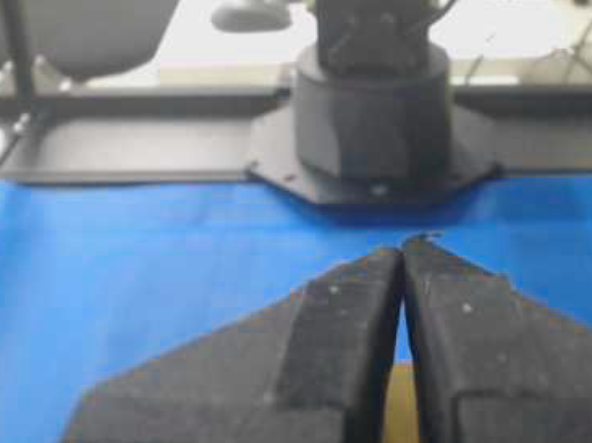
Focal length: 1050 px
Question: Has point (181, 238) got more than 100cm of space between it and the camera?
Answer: No

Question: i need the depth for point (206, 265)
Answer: Roughly 69.9cm

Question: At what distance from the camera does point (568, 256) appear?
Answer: Roughly 65.6cm

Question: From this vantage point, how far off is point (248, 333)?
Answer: Roughly 10.8cm

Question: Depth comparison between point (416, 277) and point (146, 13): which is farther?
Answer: Point (146, 13)

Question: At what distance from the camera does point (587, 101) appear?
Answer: Roughly 85.8cm

